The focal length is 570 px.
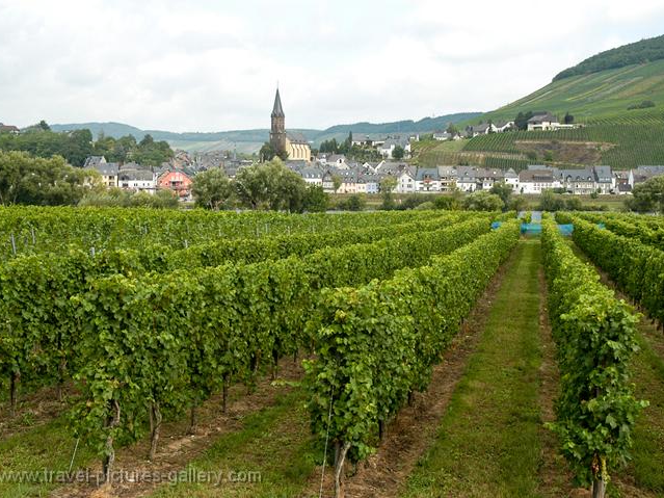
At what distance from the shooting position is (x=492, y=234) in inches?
1086

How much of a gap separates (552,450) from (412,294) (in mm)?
3599

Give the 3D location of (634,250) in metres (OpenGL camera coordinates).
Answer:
(11.37, -0.04, -21.16)

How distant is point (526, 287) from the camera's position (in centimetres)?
2537

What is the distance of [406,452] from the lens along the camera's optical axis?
9.30 meters

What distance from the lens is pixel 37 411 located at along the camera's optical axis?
1052 centimetres

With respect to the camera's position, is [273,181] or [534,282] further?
[273,181]

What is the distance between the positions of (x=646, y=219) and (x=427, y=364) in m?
49.2

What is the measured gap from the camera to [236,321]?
433 inches

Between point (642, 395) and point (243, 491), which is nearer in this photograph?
point (243, 491)

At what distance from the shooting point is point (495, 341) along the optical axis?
1595cm

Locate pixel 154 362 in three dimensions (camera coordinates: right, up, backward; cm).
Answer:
(-272, -173, -875)

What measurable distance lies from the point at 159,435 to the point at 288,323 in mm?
3940

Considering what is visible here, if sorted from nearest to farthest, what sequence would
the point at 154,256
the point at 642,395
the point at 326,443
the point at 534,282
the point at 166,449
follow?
the point at 326,443, the point at 166,449, the point at 642,395, the point at 154,256, the point at 534,282

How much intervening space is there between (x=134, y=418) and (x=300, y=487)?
2731 mm

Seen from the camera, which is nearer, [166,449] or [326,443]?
[326,443]

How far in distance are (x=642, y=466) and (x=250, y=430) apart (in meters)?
6.34

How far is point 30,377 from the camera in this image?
1044cm

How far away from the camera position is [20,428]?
31.9ft

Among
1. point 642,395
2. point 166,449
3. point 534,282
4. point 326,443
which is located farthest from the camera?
point 534,282

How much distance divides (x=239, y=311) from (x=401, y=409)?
3.70 meters

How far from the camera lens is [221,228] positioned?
31.3 meters

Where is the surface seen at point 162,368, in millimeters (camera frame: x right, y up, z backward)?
(-2645, -1867, -8941)
